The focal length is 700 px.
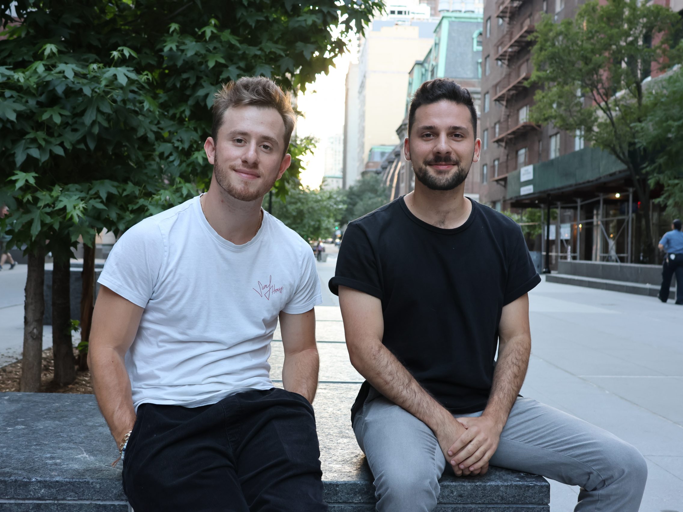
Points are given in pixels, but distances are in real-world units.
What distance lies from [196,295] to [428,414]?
95 centimetres

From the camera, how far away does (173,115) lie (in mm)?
5065

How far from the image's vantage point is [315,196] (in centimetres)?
3555

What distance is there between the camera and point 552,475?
2.60 meters

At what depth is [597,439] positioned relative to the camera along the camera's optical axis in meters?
2.52

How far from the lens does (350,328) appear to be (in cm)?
271

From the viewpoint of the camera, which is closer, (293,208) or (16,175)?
(16,175)

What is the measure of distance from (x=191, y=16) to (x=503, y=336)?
3.52 metres

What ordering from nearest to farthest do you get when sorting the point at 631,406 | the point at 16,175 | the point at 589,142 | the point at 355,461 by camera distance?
the point at 355,461 < the point at 16,175 < the point at 631,406 < the point at 589,142

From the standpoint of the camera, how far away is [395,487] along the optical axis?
7.53ft

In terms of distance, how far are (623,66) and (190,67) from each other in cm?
2488

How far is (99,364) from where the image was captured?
2.31 m

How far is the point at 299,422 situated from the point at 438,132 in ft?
4.29

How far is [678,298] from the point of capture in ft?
54.1

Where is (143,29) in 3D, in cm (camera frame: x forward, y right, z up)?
(535, -153, 175)

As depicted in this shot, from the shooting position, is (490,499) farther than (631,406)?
No

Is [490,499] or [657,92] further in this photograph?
[657,92]

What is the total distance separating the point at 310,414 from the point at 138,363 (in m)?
0.63

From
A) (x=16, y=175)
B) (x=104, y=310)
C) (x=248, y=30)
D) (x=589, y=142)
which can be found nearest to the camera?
(x=104, y=310)

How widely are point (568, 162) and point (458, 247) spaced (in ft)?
90.5

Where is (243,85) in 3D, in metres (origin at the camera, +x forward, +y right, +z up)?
(2.59, -0.37, 0.63)

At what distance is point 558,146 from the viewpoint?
3996cm

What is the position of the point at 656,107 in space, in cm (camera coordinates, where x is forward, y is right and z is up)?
(1960, 880, 416)
